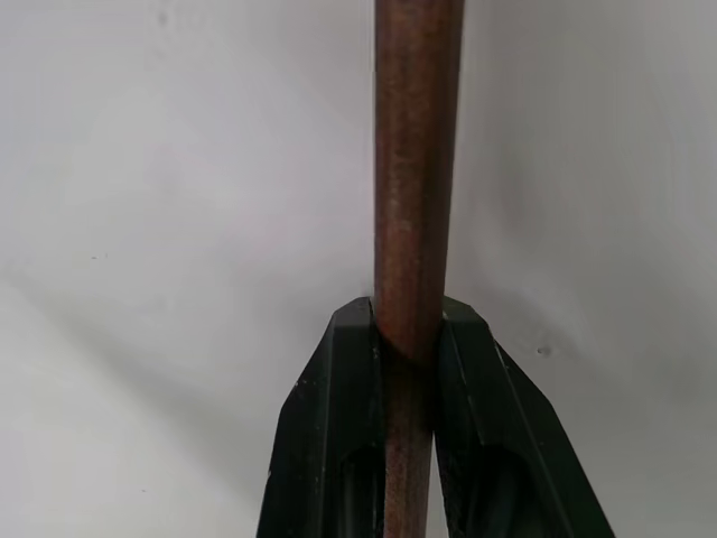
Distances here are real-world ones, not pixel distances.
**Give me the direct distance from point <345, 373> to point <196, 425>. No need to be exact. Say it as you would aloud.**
Eight centimetres

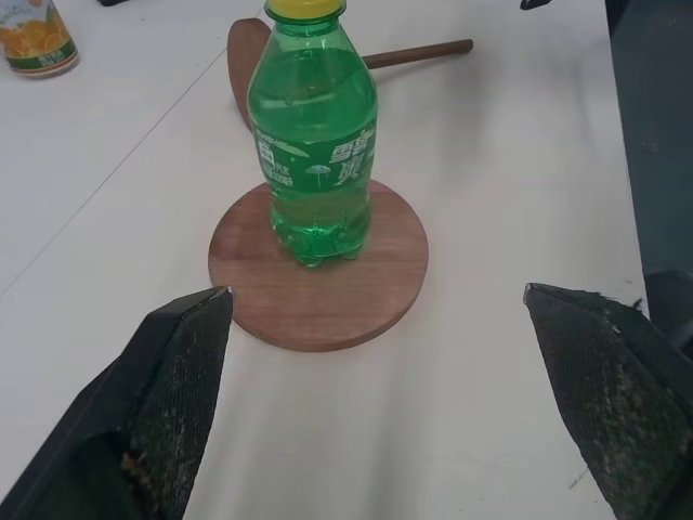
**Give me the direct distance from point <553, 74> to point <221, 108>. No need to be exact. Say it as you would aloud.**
Thirty-two centimetres

